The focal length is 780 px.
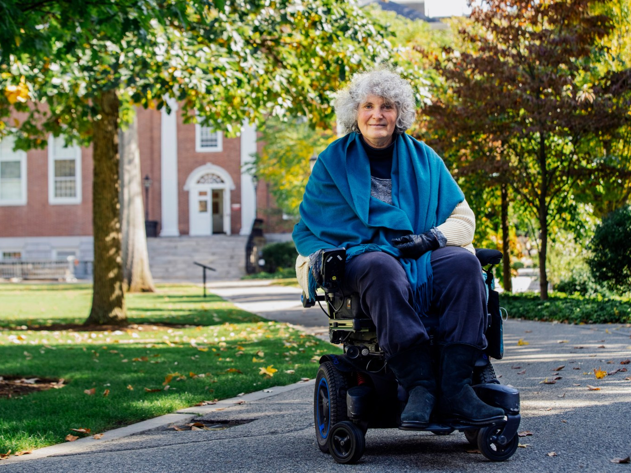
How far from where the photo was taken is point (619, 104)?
13.0 m

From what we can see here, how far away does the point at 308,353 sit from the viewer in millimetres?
8331

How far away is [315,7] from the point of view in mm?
10721

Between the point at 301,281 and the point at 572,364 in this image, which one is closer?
the point at 301,281

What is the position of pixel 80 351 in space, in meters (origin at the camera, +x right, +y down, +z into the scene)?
(-2.67, 1.31, 8.95)

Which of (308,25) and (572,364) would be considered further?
(308,25)

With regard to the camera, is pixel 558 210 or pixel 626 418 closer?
pixel 626 418

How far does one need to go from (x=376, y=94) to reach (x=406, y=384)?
1474 mm

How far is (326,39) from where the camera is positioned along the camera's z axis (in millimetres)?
10991

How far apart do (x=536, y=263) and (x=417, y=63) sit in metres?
8.15

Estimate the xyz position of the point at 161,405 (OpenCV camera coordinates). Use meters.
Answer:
(-1.07, 1.17, 5.45)

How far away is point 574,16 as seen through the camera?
43.2 feet

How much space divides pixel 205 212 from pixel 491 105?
28132 mm

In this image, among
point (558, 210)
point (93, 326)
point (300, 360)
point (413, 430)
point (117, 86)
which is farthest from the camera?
point (558, 210)

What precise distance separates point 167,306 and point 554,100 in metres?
8.90

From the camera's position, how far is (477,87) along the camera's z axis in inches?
517

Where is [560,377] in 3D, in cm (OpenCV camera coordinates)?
(178, 103, 567)

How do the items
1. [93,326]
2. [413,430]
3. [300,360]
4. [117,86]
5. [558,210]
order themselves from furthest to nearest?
[558,210], [93,326], [117,86], [300,360], [413,430]

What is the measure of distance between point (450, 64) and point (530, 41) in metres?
4.09

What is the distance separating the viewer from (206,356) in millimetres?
8265

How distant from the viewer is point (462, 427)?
3257 mm

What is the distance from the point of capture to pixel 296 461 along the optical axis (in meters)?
3.66

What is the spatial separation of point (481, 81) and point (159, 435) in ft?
33.3
